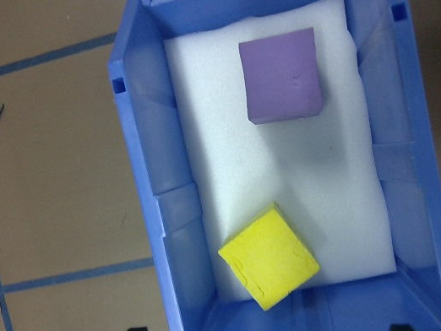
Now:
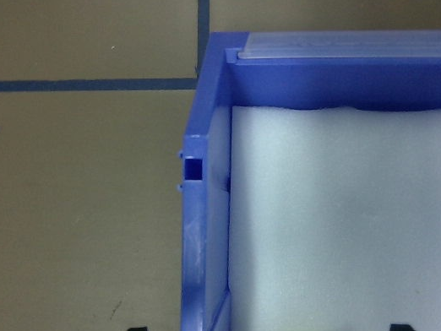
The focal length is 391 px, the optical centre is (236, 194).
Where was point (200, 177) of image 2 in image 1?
[124, 90]
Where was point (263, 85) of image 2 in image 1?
[177, 18]
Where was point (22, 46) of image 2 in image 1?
[1, 38]
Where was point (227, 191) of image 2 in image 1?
[174, 107]
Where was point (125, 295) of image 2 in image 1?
[126, 206]
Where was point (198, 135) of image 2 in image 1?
[117, 61]
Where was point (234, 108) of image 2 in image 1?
[164, 42]
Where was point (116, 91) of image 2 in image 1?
[78, 54]
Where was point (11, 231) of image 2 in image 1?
[34, 180]
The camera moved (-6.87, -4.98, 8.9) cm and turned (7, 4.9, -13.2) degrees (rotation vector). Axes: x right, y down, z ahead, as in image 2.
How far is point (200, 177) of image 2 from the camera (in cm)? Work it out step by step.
Same point in image 1: (124, 90)
Lens distortion: small
Corrected for the turn = (124, 90) rotated by (-7, -4.9, 13.2) degrees = (112, 111)
Parallax in x = 112 − 200 = -88 px
Pixels from centre = 112 − 236 = -124 px
Depth = (focal length × move right − pixels from centre × move ahead) / parallax = (391 × (-6.87) − (-124) × 8.9) / (-88) = (-2686.17 − (-1103.6)) / (-88) = -1582.57 / (-88) = 18.0 cm
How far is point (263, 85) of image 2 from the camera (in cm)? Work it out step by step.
Same point in image 1: (177, 18)
Lens distortion: small
Corrected for the turn = (177, 18) rotated by (-7, -4.9, 13.2) degrees = (181, 59)
Parallax in x = 181 − 263 = -82 px
Pixels from centre = 181 − 236 = -55 px
Depth = (focal length × move right − pixels from centre × move ahead) / parallax = (391 × (-6.87) − (-55) × 8.9) / (-82) = (-2686.17 − (-489.5)) / (-82) = -2196.67 / (-82) = 26.8 cm
